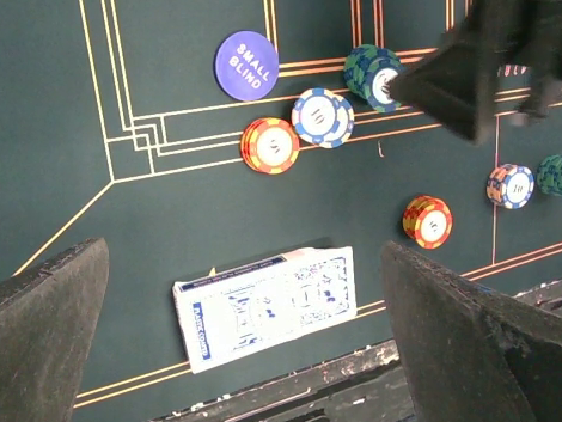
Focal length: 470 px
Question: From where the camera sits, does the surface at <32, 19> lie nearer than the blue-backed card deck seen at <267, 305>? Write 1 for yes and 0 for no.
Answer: 1

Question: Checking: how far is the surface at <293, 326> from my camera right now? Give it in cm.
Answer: Around 37.5 centimeters.

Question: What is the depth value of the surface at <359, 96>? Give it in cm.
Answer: Around 37.2 centimeters.

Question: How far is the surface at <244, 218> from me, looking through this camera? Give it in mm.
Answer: Around 355 millimeters.

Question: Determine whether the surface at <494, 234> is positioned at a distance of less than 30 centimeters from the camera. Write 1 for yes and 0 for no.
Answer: 0

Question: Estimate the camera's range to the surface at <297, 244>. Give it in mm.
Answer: Around 380 millimeters.

